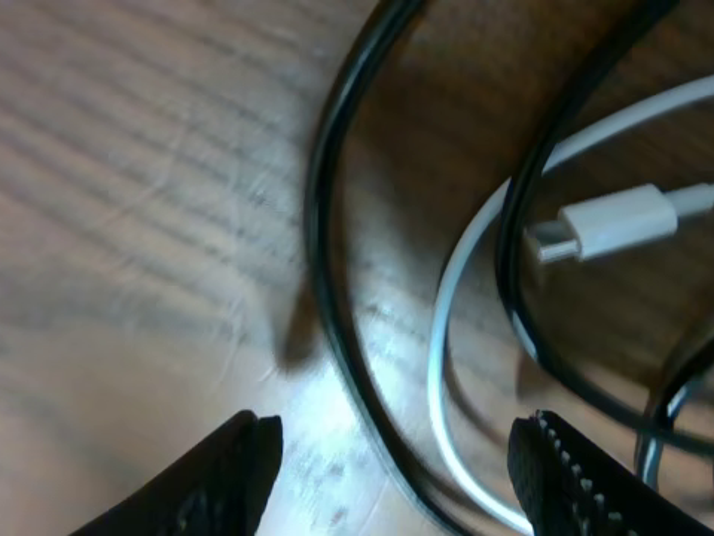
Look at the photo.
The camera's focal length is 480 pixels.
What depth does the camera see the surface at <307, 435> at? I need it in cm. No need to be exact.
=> approximately 12 cm
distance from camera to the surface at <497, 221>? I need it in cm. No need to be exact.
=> approximately 9 cm
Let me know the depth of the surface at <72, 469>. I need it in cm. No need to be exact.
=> approximately 13 cm
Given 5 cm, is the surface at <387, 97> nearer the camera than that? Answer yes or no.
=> no
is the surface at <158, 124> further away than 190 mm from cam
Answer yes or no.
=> no
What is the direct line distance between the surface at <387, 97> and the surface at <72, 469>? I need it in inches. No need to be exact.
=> approximately 5 in
